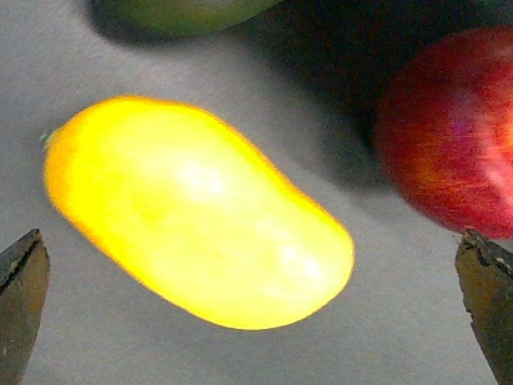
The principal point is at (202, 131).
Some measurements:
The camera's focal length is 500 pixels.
Report the vector from the camera to the mango as three numbers in centimeters, with axes x right, y down, z forward. Answer: (-0.2, 2.4, 16.0)
camera frame is x right, y down, z forward. where is the red apple, in centimeters? Answer: (9.3, 0.0, 15.7)
